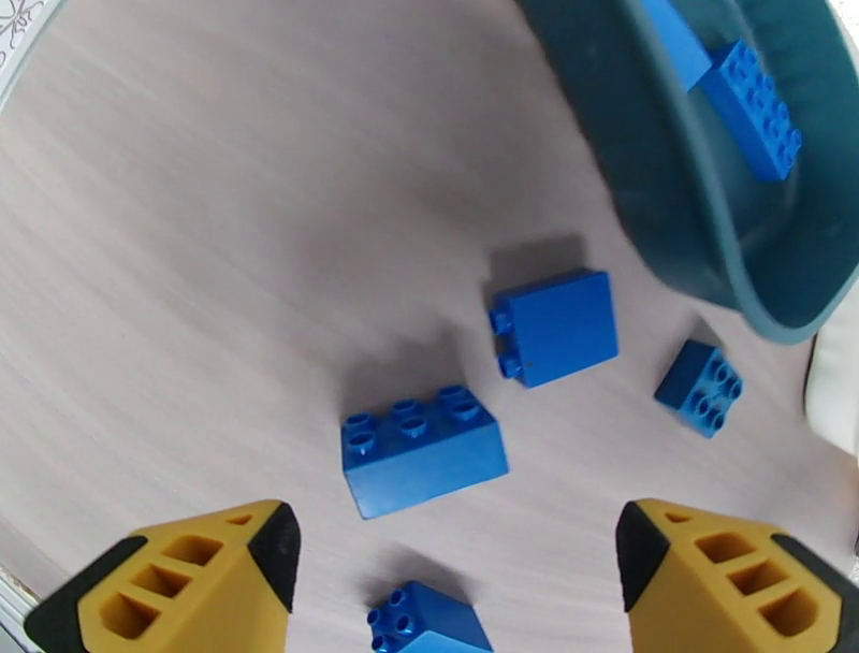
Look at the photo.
[request] relative position of the blue brick located at x=553, y=324 wrt fingertips in gripper coords
[reply] right by 1 inch / up by 1 inch / forward by 3 inches
[request] gripper cam: up or down to line up with the dark teal plastic tub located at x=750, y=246?
[reply] up
[request] Which way to the dark teal plastic tub from the tool tip, left or right?
[reply] right
[request] Looking at the image, does the blue lego located at x=702, y=386 sit to the right of the end effector? Write 1 for yes and 0 for no.
[reply] 1
[request] How much farther forward along the tool axis is the blue lego located at x=702, y=386 than the fingertips?
[reply] 3 inches
[request] In gripper-forward terms, how far away is the dark teal plastic tub from the tips?
[reply] 5 inches
